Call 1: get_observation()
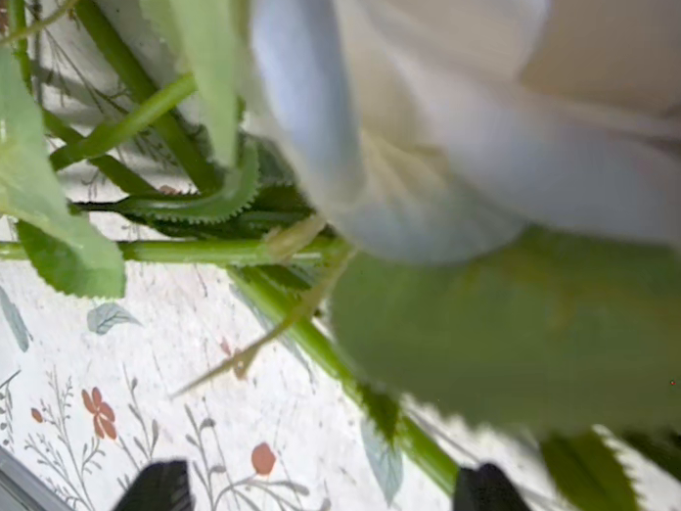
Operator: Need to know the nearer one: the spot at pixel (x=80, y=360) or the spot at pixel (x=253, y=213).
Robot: The spot at pixel (x=253, y=213)
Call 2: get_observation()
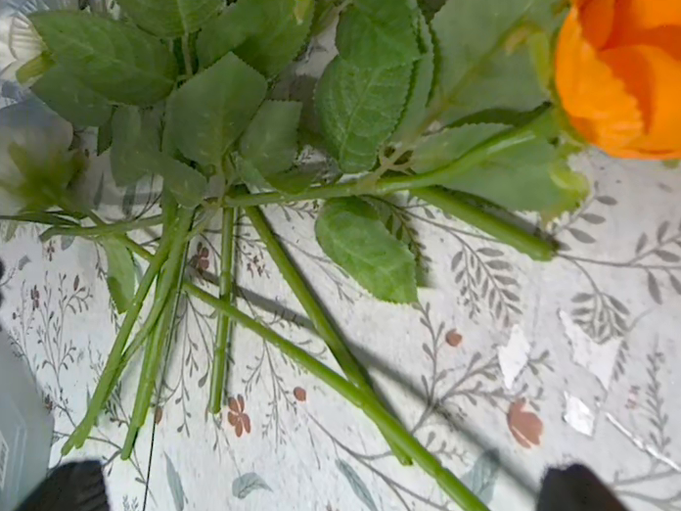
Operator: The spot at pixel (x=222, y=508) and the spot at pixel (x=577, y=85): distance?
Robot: 26.9 cm
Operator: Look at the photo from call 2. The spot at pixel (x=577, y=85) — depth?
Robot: 14.1 cm
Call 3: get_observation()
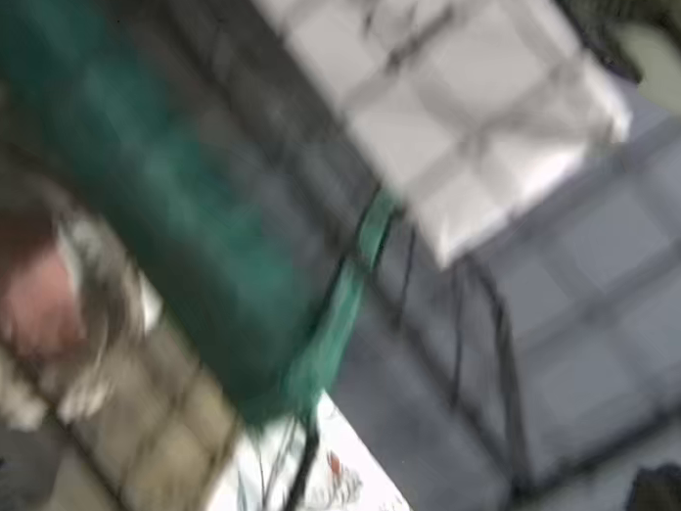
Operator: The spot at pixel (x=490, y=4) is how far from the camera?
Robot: 11.6 cm
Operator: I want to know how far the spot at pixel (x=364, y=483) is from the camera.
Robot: 37.6 cm
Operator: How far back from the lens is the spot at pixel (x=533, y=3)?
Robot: 11.6 cm
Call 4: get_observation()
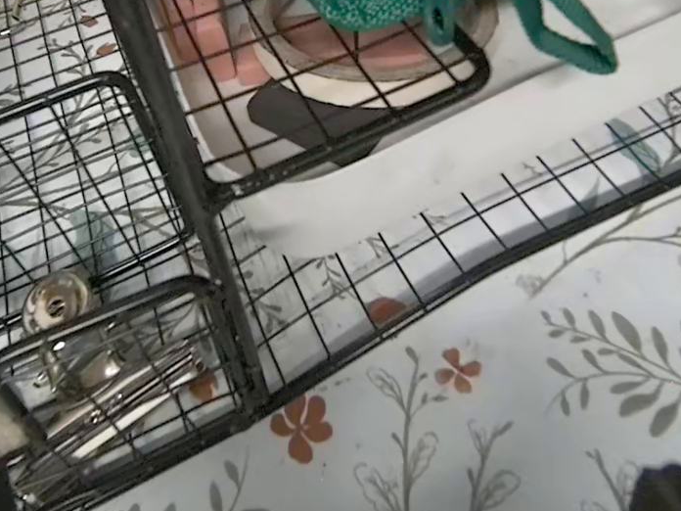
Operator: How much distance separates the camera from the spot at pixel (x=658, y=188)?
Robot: 22.7 cm
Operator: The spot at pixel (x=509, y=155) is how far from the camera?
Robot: 20.7 cm
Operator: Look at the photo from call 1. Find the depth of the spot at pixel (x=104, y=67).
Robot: 18.2 cm
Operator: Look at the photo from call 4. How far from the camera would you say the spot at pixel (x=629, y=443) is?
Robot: 18.8 cm
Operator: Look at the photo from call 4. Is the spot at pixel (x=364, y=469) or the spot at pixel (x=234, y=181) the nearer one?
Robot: The spot at pixel (x=234, y=181)
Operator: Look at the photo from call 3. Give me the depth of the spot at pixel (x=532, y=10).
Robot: 11.5 cm
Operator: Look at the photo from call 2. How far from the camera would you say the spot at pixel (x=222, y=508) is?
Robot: 34.0 cm
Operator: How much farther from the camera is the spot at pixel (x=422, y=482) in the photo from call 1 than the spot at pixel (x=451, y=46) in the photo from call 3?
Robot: 3.8 cm
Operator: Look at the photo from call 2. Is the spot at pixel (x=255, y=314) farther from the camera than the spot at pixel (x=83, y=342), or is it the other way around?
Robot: The spot at pixel (x=83, y=342)
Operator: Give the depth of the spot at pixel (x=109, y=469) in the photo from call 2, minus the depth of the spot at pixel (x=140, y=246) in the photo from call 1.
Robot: 27.8 cm
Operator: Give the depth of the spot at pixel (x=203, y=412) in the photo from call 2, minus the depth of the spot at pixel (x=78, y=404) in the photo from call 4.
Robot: 15.8 cm
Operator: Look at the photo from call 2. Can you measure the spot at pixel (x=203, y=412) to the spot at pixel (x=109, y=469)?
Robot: 12.0 cm
